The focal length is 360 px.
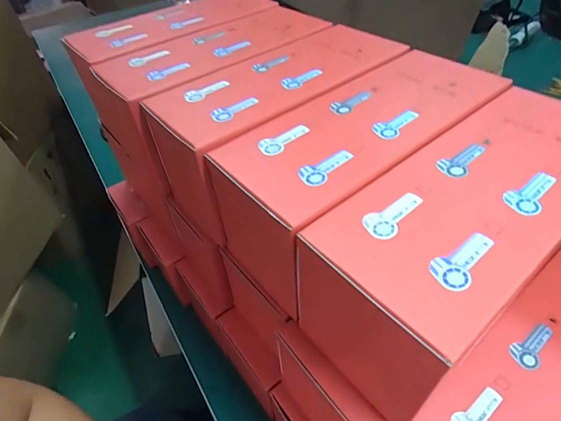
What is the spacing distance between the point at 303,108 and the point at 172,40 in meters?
0.155

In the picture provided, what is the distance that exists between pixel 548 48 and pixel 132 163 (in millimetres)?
928

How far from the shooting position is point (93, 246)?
1254 millimetres

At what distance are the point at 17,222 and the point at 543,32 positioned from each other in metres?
1.266

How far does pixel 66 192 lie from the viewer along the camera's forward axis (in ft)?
4.300

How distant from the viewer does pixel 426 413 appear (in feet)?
0.579

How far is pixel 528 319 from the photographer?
8.09 inches

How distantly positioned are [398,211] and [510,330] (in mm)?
114

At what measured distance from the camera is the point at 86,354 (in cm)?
115.8

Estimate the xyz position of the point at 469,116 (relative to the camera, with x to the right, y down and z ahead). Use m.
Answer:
(0.107, -0.053, 0.202)

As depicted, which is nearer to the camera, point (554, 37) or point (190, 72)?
point (190, 72)

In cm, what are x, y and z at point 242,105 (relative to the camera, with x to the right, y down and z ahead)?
(-2.3, -6.4, 21.8)

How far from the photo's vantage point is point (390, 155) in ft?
0.601

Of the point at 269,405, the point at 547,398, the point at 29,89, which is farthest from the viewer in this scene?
the point at 29,89

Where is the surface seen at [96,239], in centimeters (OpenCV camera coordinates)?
(-65.5, 10.2, 126.7)

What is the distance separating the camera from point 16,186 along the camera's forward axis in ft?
2.720

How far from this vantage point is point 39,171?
1202 mm

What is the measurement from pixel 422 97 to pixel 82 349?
130.0 centimetres

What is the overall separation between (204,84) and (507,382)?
0.829ft

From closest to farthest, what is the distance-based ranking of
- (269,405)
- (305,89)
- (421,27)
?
(305,89), (269,405), (421,27)

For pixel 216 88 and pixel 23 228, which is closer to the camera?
pixel 216 88

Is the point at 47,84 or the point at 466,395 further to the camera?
the point at 47,84

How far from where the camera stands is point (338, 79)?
0.774ft
